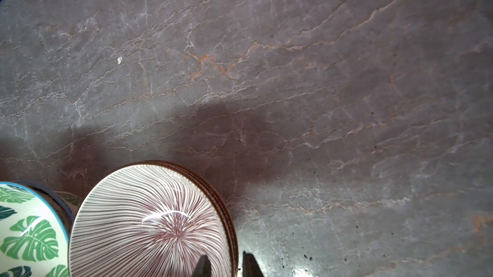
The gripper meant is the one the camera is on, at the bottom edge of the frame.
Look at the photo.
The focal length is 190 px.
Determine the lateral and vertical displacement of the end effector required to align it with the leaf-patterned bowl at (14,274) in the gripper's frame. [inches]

7.8 left / 3.2 down

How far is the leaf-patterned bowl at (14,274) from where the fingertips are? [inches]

8.6

